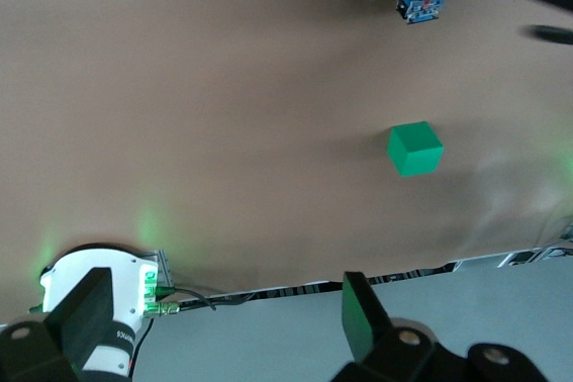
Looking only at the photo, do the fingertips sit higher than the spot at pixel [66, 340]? Yes.
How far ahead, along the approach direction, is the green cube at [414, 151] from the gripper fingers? 339 mm along the approach axis.
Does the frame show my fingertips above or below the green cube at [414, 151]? In the frame, the fingertips are below the green cube at [414, 151].
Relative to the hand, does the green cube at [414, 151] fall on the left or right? From what I can see, right.
